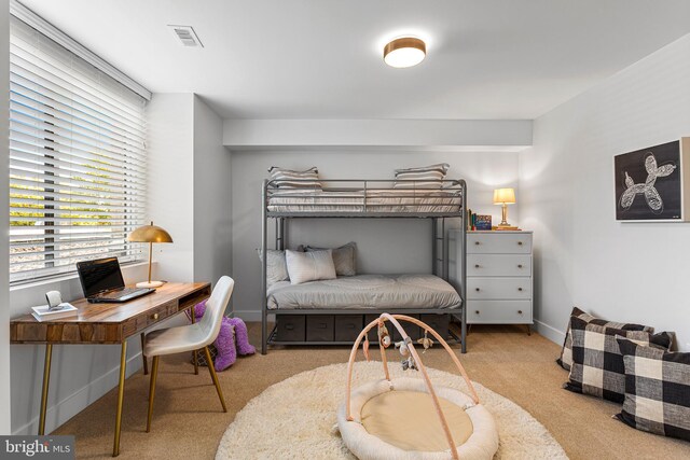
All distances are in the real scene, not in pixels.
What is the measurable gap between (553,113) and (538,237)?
1.33 metres

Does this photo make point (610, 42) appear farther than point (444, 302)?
No

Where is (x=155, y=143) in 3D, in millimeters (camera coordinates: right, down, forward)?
(-1713, -781, 3184)

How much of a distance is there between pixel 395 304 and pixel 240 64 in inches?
95.4

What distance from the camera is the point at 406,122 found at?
4.01m

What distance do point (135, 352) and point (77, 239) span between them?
42.4 inches

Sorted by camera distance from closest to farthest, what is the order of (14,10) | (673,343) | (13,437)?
1. (13,437)
2. (14,10)
3. (673,343)

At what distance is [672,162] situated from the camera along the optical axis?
230 cm

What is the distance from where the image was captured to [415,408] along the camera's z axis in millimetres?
1950

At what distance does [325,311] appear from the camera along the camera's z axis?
3.33 m

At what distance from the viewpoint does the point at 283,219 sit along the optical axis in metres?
4.34

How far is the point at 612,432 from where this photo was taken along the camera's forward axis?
2.05 metres

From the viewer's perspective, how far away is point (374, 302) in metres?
3.35

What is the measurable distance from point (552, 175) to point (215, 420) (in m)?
3.77

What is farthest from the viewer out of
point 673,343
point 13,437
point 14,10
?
point 673,343

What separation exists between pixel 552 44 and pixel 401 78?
1.07m

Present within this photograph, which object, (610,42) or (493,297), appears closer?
(610,42)

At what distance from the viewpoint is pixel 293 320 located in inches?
135

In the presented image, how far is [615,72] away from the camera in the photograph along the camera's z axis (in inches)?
110

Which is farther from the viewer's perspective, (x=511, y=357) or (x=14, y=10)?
(x=511, y=357)

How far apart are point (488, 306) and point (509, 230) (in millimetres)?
862

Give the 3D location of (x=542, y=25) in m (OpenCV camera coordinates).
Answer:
(1.20, -1.25, 2.14)

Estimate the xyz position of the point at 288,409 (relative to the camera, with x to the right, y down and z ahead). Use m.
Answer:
(-0.36, 1.15, 2.25)
